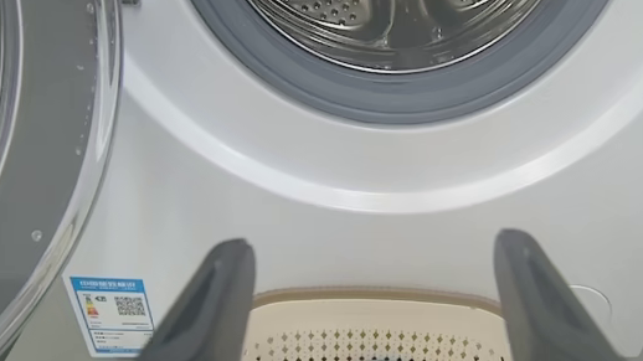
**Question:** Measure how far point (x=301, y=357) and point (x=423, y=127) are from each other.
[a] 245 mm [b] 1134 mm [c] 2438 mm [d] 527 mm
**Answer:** a

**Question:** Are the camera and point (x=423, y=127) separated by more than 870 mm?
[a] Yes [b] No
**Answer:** b

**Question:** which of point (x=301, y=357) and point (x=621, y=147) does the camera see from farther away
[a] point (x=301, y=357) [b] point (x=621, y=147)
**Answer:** a

